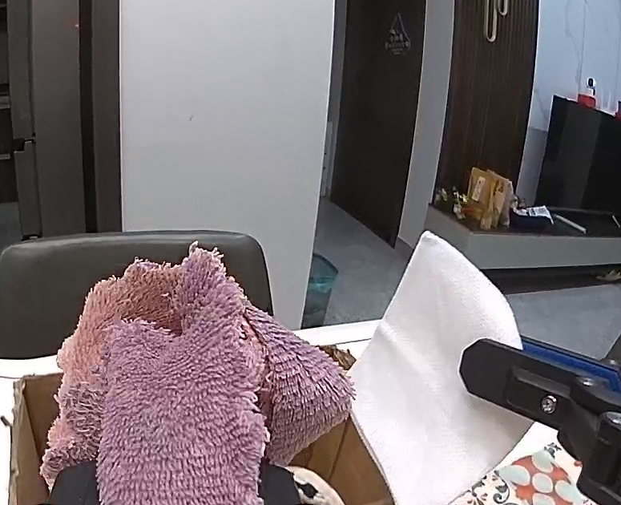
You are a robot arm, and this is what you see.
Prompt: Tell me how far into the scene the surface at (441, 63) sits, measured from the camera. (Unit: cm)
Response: 247.8 centimetres

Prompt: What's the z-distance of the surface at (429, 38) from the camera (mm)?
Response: 2546 millimetres

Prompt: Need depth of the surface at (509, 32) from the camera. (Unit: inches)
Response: 94.8 inches

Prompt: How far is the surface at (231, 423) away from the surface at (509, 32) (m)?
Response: 2.888 metres

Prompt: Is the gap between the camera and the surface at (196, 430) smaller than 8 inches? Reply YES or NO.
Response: YES

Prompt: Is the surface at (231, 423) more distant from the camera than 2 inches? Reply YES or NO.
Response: YES

